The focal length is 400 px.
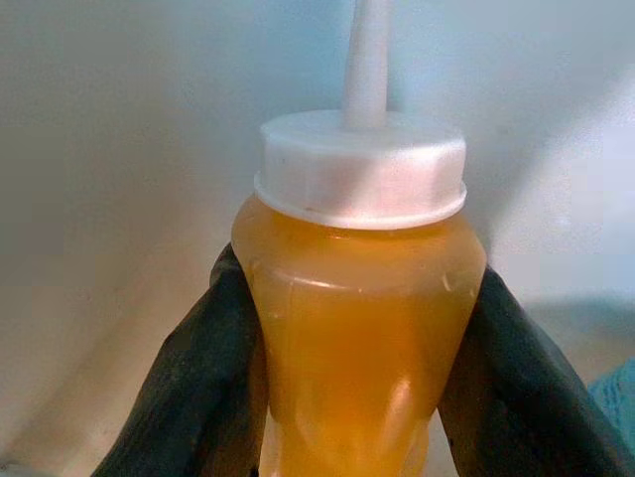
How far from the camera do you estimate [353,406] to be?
6.8 centimetres

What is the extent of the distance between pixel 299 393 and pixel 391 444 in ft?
0.061

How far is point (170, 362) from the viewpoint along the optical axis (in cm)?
6.0

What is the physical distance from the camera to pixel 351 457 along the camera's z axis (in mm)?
70

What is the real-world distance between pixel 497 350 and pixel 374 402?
0.022 meters

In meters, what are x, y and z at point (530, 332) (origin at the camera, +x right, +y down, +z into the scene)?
(0.034, 0.016, 0.062)

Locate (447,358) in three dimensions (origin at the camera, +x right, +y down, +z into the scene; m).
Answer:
(0.021, 0.020, 0.063)

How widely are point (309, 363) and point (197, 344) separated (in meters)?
0.018

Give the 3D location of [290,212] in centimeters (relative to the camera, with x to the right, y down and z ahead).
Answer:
(-0.4, -0.3, 6.2)

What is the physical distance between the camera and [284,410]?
72 millimetres

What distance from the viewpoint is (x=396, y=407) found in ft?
0.228

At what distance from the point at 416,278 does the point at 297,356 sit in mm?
23

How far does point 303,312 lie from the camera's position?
5.7 centimetres

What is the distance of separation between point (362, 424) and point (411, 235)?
35 millimetres

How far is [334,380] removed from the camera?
65 mm

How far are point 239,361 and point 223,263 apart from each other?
0.62 inches

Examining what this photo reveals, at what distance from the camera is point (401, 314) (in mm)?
60

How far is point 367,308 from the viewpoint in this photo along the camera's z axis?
6.0 cm
